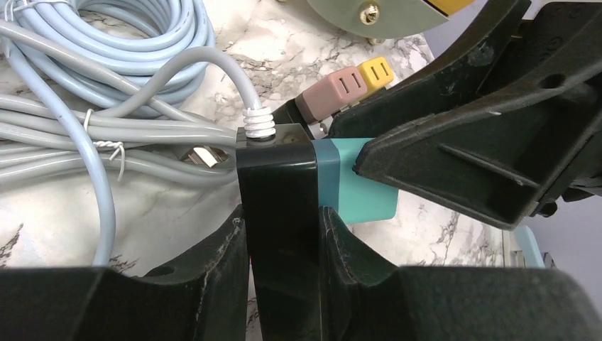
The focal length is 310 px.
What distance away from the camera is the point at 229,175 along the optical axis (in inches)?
8.42

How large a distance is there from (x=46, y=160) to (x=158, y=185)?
0.199ft

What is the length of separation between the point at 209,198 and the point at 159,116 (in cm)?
6.8

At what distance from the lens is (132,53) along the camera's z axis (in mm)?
171

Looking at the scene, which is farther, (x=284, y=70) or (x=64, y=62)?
(x=284, y=70)

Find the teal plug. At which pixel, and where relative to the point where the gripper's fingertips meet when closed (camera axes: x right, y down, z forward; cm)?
(355, 199), offset (3.2, -0.6, 0.2)

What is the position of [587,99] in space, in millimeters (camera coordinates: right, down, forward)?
(112, -29, 120)

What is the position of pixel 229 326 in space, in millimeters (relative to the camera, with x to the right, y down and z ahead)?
(-19, 39, 79)

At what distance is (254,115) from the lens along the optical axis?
0.13m

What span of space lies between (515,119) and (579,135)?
2.4 centimetres

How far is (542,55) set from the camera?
14.6 centimetres

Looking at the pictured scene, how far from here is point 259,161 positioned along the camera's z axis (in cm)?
11.6

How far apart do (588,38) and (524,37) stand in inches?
1.70

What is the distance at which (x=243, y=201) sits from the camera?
11.9cm

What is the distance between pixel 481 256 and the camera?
17.86 inches

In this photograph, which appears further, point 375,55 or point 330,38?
point 375,55

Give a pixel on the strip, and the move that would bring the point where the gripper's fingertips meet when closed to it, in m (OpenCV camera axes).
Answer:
[277, 181], offset (-0.003, -0.016, -0.031)

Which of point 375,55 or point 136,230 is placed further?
point 375,55

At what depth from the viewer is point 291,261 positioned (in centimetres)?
13.1
